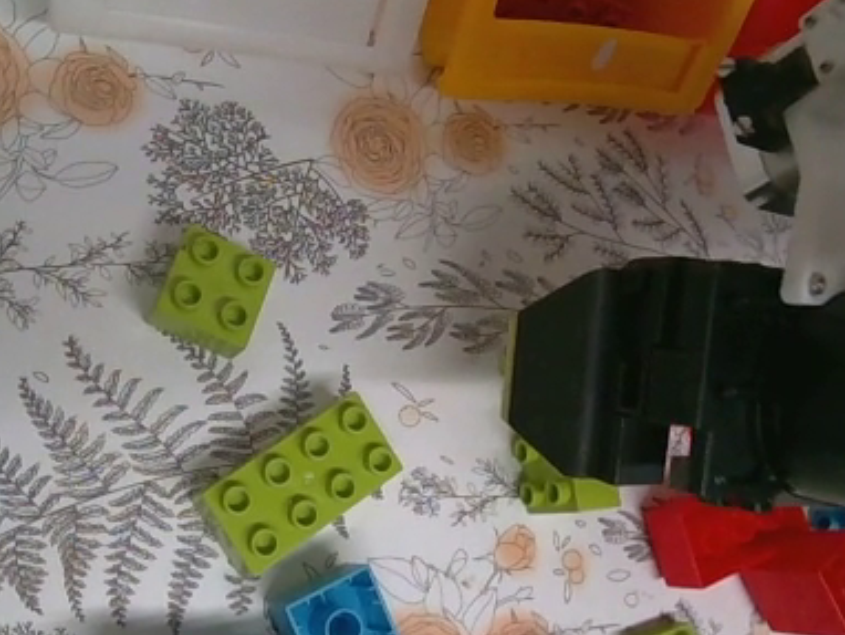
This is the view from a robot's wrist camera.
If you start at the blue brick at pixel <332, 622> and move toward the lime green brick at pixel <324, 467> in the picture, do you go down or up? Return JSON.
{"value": "up"}

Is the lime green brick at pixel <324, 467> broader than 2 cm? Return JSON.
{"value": true}

